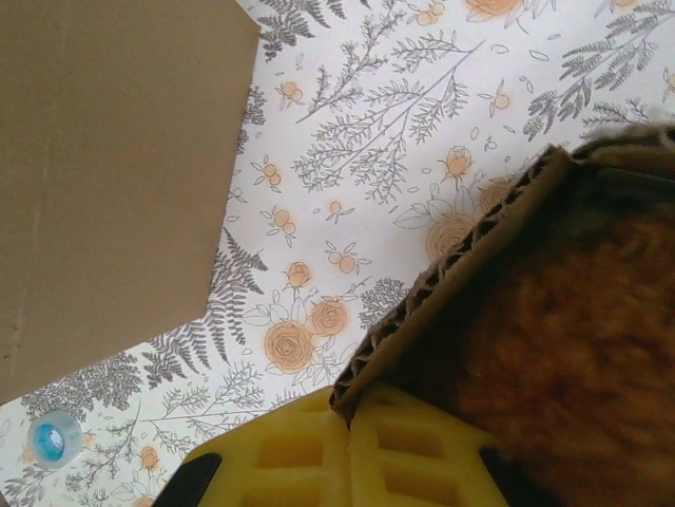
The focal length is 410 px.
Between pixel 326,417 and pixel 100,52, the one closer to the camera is pixel 326,417.
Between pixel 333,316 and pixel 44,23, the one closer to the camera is pixel 44,23.
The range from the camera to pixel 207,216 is 300 mm.
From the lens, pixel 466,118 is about 276 mm away.
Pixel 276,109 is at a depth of 309 mm.
